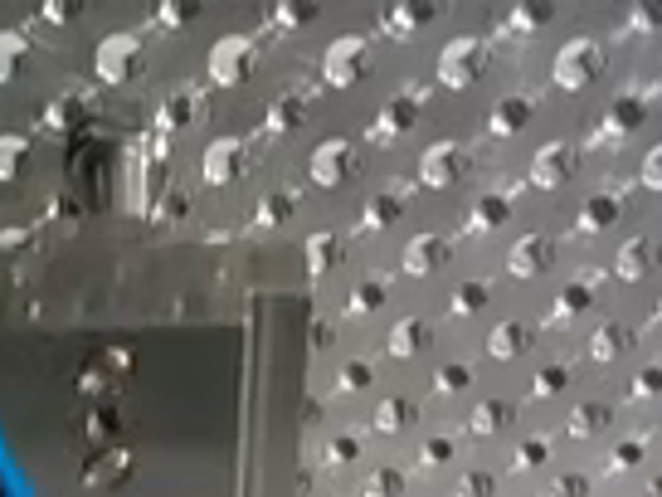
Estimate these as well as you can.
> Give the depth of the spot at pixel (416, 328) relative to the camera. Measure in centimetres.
around 29.8cm
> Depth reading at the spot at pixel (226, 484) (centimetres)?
around 14.6cm
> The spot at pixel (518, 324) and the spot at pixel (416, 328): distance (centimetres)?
around 2.0cm
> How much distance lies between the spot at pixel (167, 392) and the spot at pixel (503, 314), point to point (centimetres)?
around 16.0cm
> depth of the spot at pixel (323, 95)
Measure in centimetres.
around 26.6cm
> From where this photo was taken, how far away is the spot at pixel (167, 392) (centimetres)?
around 14.5cm
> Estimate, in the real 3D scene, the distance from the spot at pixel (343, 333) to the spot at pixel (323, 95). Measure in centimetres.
around 5.3cm
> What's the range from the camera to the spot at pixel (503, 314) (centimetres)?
around 29.7cm
